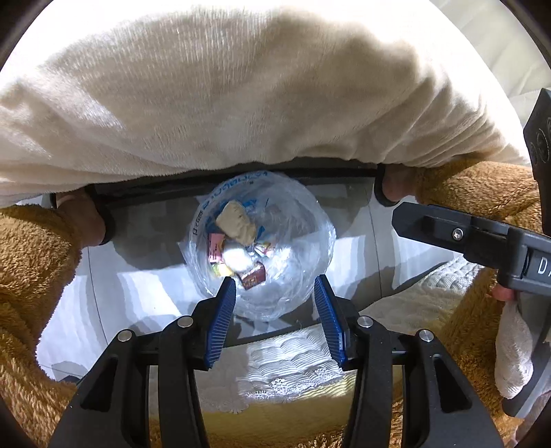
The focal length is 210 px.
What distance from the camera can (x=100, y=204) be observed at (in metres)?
0.322

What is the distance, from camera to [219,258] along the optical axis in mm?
436

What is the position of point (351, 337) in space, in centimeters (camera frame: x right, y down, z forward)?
(2.9, 4.2, 7.2)

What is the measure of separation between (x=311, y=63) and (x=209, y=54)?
49 millimetres

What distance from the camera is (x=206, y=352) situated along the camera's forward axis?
6.6 centimetres

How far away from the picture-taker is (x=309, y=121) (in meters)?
0.129

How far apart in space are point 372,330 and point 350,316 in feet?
0.044

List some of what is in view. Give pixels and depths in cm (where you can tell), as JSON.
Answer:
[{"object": "clear plastic bag", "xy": [296, 241]}, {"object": "crumpled tan paper wad", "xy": [236, 221], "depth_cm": 44.3}, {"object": "pink wrapper", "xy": [215, 246], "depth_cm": 43.5}, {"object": "white tissue", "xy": [236, 258], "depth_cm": 44.5}, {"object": "dark red wrapper", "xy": [253, 277], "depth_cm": 45.7}]

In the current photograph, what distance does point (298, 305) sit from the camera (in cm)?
34.3

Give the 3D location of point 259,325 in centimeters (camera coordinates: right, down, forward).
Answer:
(-4.1, 22.6, 47.0)

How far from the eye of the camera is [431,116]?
4.95 inches

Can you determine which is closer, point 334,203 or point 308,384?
point 308,384

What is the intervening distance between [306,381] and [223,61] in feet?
1.044

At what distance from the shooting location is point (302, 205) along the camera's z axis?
15.39 inches

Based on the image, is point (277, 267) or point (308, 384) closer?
point (308, 384)

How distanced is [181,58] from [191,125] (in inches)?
1.91

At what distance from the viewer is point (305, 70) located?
3.31 inches

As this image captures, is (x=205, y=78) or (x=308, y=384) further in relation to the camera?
(x=308, y=384)
